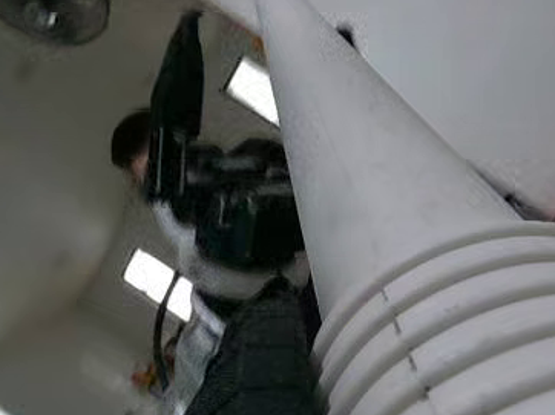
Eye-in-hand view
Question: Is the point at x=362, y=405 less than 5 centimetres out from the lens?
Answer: no

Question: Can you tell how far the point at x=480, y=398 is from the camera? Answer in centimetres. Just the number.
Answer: 6.8

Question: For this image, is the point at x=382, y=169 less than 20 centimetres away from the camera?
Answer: yes

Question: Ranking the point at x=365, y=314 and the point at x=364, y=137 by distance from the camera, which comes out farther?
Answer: point at x=364, y=137

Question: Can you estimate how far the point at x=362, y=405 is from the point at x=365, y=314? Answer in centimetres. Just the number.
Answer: 1.0

